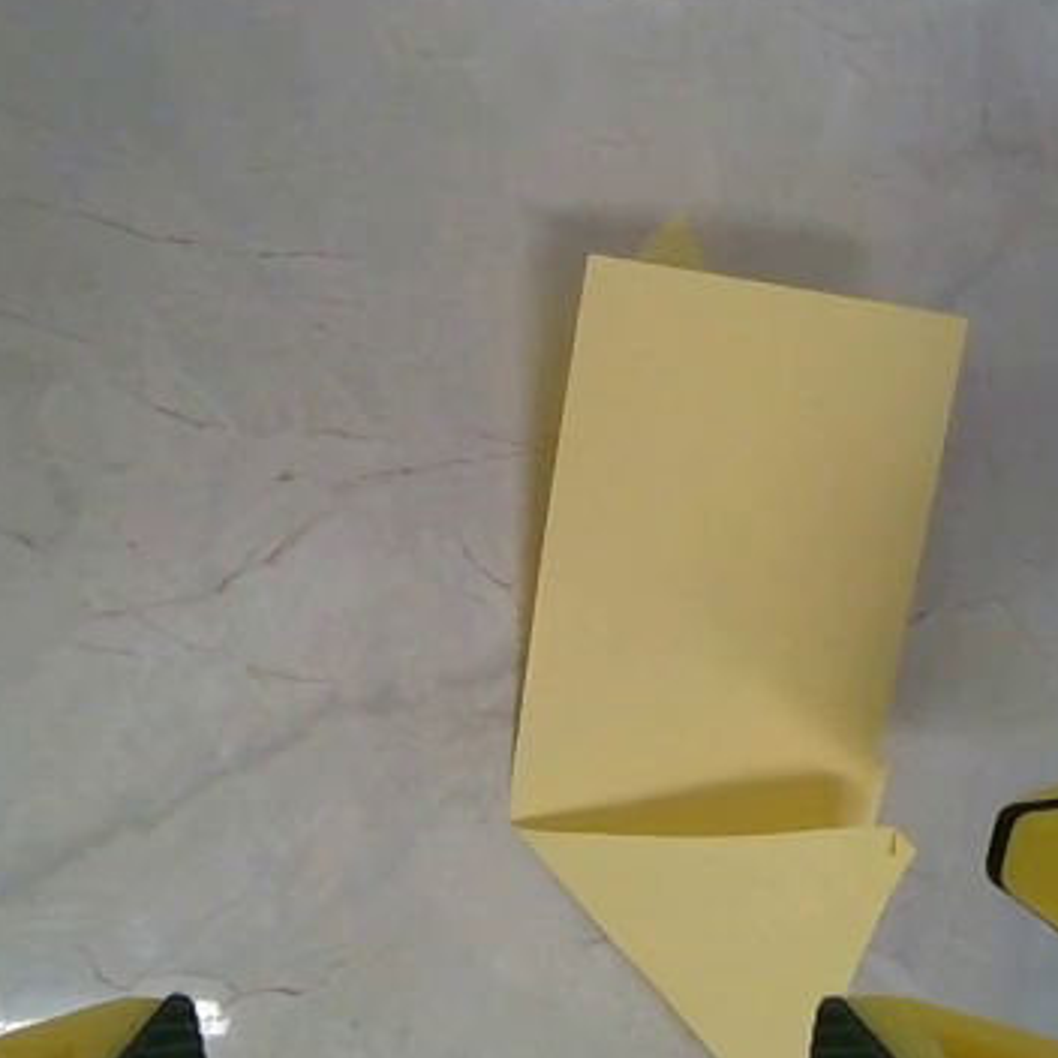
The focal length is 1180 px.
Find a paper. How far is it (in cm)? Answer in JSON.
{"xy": [755, 428], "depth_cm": 22.7}
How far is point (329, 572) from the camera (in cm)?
18.2
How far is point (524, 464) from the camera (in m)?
0.206
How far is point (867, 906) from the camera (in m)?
0.268
